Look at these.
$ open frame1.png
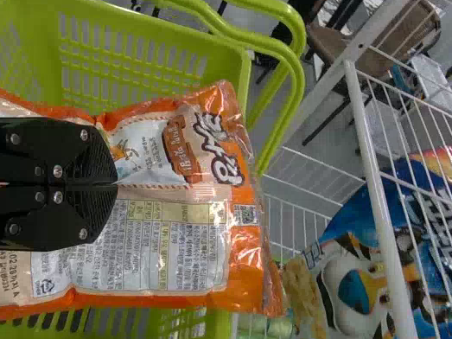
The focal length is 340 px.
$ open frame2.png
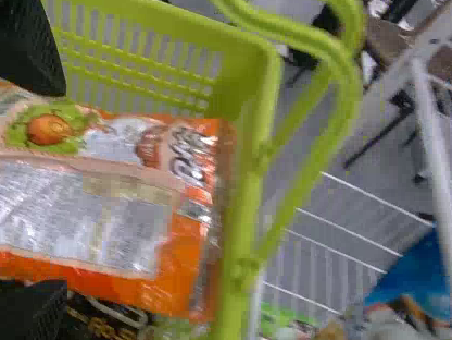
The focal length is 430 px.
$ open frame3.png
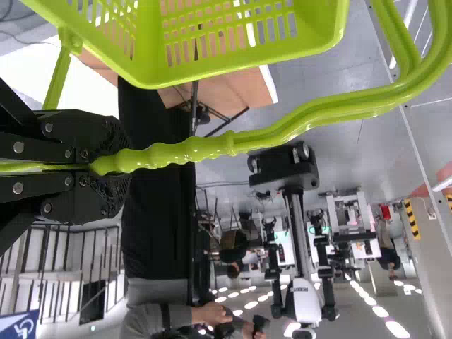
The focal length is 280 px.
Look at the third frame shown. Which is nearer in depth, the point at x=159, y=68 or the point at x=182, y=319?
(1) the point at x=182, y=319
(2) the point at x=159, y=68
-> (2) the point at x=159, y=68
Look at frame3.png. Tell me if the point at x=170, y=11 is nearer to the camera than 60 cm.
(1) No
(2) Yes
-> (2) Yes
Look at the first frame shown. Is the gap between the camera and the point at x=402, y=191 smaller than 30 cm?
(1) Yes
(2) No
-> (2) No
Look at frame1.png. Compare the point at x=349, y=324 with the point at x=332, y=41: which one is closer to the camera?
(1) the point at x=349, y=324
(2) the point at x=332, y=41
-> (1) the point at x=349, y=324
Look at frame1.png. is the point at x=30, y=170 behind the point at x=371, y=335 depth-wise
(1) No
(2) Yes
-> (1) No
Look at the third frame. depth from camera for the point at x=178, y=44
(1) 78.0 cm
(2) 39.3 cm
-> (2) 39.3 cm
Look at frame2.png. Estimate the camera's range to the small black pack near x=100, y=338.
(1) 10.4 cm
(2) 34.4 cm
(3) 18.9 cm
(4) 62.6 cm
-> (2) 34.4 cm
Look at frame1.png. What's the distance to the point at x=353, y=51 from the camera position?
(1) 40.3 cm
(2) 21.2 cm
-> (1) 40.3 cm
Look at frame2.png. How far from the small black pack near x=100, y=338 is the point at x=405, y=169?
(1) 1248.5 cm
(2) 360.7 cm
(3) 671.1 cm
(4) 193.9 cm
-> (4) 193.9 cm
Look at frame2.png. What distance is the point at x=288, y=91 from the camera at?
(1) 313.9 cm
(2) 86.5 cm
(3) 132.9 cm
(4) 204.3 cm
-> (4) 204.3 cm
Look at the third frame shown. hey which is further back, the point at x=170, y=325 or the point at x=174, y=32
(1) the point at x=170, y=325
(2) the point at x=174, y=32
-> (1) the point at x=170, y=325
